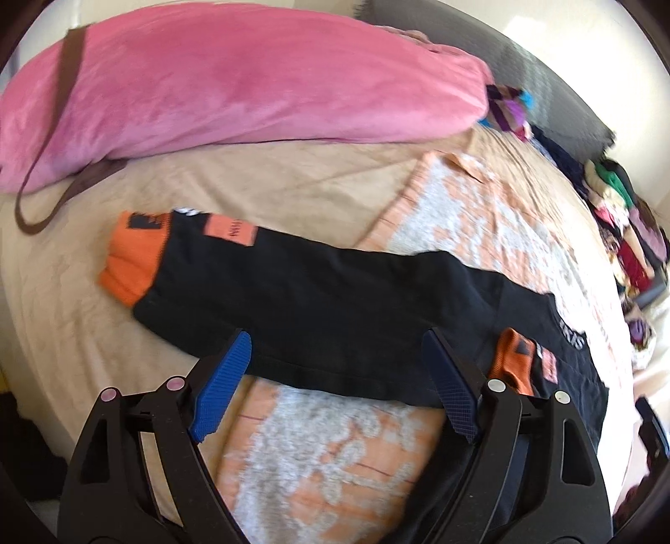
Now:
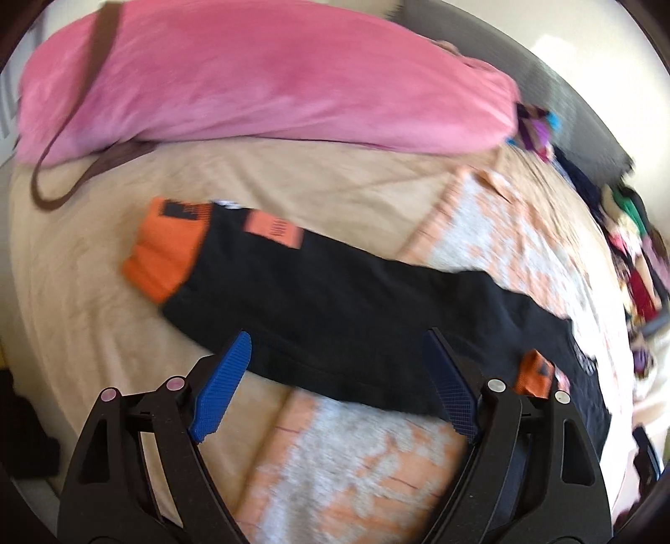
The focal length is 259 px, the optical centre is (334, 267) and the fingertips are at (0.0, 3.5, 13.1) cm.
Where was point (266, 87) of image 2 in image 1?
[219, 96]
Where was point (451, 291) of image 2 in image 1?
[411, 274]
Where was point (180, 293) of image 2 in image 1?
[148, 296]
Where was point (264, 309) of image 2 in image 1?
[223, 306]
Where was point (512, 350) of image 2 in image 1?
[484, 330]
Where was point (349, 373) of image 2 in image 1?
[306, 361]
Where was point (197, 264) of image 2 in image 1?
[161, 269]
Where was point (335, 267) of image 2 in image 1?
[292, 261]
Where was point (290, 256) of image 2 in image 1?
[247, 254]
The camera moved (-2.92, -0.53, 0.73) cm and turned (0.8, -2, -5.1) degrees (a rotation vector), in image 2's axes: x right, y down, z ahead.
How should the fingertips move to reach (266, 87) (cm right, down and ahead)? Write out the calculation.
Match in image 1: (219, 96)
Lens distortion: too large to triangulate
Estimated depth ≈ 21.8 cm
Right of the camera ≈ -7.2 cm
Down from the camera ≈ -19.0 cm
From the fingertips = (right, down, depth) - fingertips = (-7.2, -19.0, 21.8) - (0.0, 3.5, 13.1) = (-7.2, -22.5, 8.7) cm
Is that point where the fingertips would close? no
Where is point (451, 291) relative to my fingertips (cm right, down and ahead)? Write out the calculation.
Match in image 1: (411, 274)
Lens distortion: too large to triangulate
Estimated depth ≈ 21.5 cm
Right of the camera ≈ 10.5 cm
Down from the camera ≈ 2.1 cm
From the fingertips = (right, down, depth) - fingertips = (10.5, 2.1, 21.5) - (0.0, 3.5, 13.1) = (10.5, -1.4, 8.4) cm
Is that point where the fingertips would close? no
